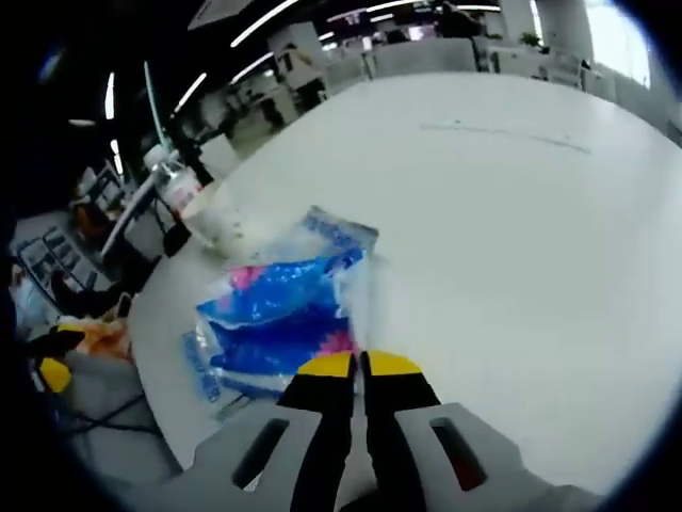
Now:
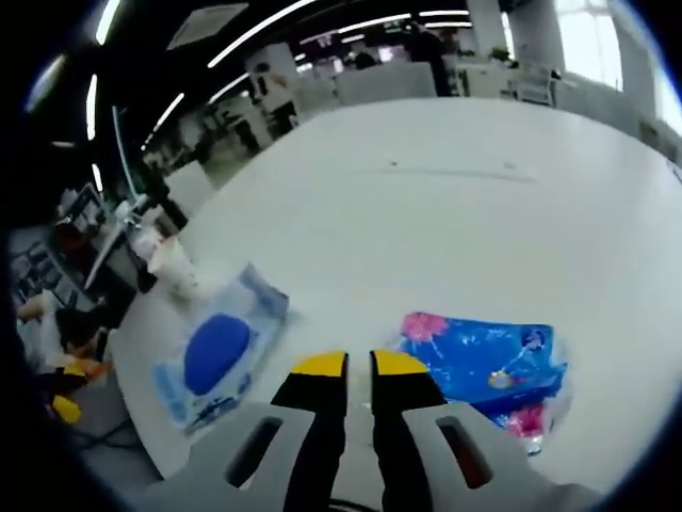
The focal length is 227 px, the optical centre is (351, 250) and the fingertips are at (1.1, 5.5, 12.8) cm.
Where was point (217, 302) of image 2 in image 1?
[270, 251]
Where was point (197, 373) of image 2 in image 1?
[242, 335]
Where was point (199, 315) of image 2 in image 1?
[246, 267]
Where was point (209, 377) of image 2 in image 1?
[260, 338]
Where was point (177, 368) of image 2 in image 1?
[213, 332]
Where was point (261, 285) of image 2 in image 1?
[335, 223]
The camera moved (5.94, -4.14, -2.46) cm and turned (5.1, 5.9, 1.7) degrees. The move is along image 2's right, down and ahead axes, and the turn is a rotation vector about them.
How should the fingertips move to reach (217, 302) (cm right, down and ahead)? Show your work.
Match in image 1: (270, 251)
Lens distortion: too large to triangulate
Depth ≈ 23.6 cm
Right of the camera ≈ -16.4 cm
Down from the camera ≈ 6.3 cm
Offset = (right, down, depth) - fingertips = (-16.4, 6.3, 23.6) - (1.1, 5.5, 12.8) = (-17.5, 0.8, 10.8) cm
Between the fingers? no
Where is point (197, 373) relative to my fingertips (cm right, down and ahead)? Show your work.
Match in image 1: (242, 335)
Lens distortion: too large to triangulate
Depth ≈ 17.4 cm
Right of the camera ≈ -16.6 cm
Down from the camera ≈ 13.3 cm
Offset = (right, down, depth) - fingertips = (-16.6, 13.3, 17.4) - (1.1, 5.5, 12.8) = (-17.7, 7.8, 4.6) cm
Between the fingers? no
